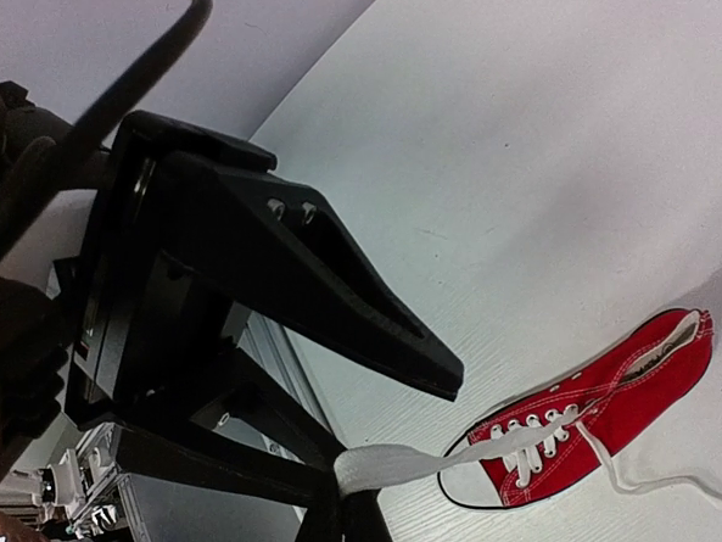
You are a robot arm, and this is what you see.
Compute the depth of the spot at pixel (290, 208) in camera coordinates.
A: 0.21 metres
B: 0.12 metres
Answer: B
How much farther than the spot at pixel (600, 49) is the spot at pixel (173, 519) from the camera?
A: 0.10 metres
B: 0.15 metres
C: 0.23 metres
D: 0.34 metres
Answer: C
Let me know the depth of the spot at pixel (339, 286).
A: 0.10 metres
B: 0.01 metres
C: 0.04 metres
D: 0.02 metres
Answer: A
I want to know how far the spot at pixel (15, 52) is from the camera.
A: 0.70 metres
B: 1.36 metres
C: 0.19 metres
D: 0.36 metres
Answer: D
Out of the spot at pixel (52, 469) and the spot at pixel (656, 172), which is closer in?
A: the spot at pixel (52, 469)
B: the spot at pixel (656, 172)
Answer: B
